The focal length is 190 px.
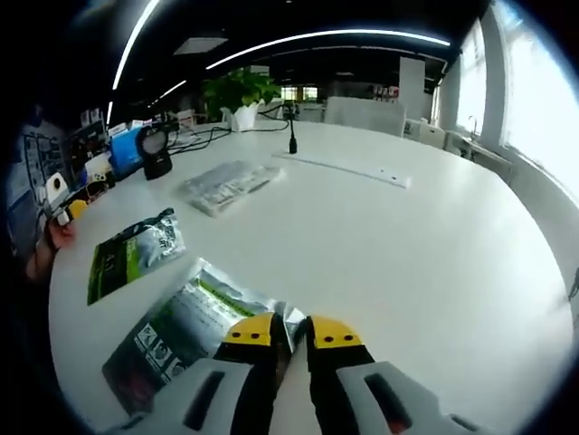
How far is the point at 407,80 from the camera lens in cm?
322.4

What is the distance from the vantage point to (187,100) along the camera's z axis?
4142mm

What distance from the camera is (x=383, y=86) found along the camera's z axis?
3.946 meters

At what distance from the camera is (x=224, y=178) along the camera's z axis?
291 millimetres

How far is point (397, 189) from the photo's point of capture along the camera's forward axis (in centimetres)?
27.9

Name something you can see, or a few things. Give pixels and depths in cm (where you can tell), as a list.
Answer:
- potted plant (237, 93): 63.6 cm
- blue box (126, 149)
- black scanner (156, 150): 33.5 cm
- white table (434, 245): 17.8 cm
- clear packet (224, 184)

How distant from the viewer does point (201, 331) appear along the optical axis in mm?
106

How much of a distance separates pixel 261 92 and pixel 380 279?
2.738ft

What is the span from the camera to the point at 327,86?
14.236ft

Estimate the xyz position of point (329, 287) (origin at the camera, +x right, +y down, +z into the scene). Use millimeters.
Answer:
(23, 51, 145)

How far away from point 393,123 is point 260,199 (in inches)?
33.36

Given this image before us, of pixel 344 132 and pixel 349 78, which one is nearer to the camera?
pixel 344 132

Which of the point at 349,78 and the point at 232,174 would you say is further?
the point at 349,78

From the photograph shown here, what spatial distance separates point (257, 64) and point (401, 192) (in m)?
6.156

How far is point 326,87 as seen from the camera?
14.303 ft

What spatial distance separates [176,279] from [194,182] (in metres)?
0.206

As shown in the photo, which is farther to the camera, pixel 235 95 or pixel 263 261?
pixel 235 95

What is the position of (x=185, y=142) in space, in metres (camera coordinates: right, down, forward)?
(-0.512, -0.357, 0.679)
